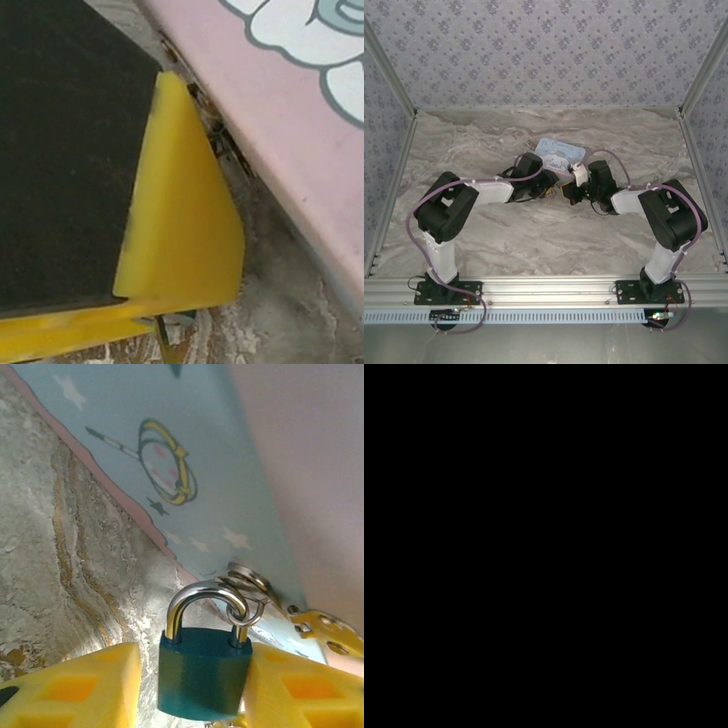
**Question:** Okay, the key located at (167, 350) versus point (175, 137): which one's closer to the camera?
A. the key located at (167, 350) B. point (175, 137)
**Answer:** B

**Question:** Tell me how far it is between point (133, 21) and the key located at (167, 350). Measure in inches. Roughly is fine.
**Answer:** 5 inches

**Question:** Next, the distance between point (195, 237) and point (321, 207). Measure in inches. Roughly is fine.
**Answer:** 1 inch

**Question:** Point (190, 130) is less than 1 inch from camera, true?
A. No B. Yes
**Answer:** A

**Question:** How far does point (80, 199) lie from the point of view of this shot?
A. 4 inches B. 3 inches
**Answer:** B

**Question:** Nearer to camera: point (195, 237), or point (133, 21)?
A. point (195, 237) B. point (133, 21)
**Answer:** A

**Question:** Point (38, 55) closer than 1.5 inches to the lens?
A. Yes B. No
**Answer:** B

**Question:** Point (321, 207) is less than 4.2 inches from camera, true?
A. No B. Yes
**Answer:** B

